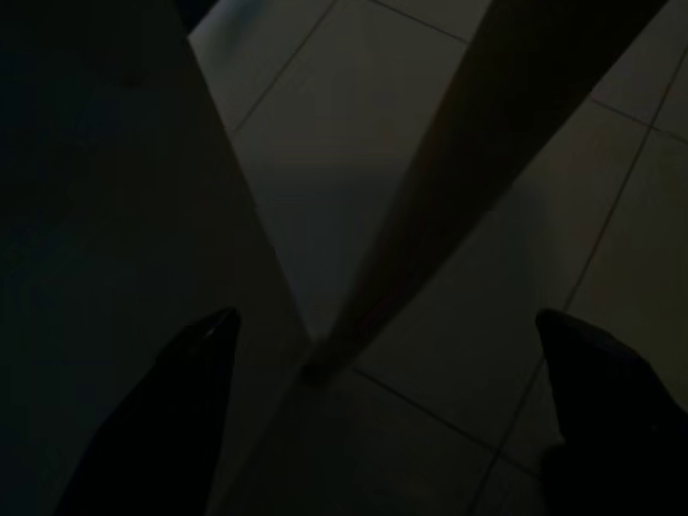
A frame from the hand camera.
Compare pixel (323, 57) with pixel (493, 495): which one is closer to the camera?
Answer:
pixel (493, 495)
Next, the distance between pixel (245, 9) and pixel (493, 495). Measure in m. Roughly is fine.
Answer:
0.86 meters
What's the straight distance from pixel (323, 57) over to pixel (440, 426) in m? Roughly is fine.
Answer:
0.62 meters
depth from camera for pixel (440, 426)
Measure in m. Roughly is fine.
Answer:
0.67 meters
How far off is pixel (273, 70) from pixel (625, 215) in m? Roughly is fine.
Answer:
0.61 meters
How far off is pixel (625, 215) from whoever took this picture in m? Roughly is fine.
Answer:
0.77 meters
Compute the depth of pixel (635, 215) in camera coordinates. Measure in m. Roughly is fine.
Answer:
0.77 meters
